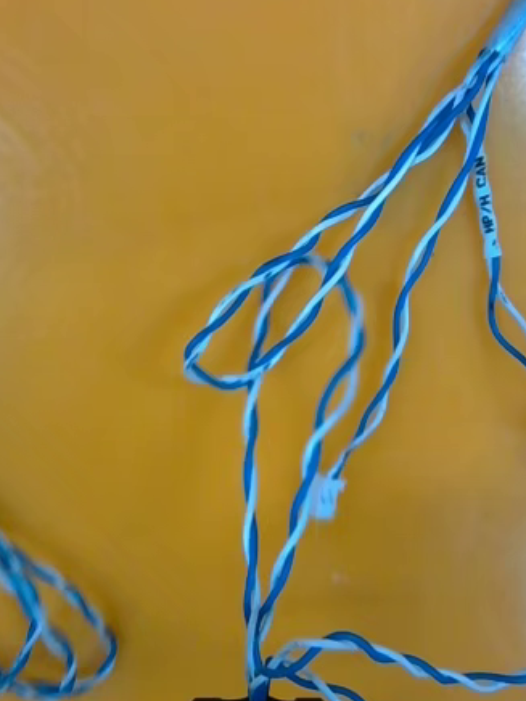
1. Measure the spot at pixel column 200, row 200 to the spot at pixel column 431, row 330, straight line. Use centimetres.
4.7
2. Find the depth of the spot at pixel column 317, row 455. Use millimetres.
121
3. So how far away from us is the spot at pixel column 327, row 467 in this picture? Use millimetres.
122
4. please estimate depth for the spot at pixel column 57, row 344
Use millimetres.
114
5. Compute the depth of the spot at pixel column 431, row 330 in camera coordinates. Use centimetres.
11.8
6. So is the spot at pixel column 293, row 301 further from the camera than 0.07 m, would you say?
Yes
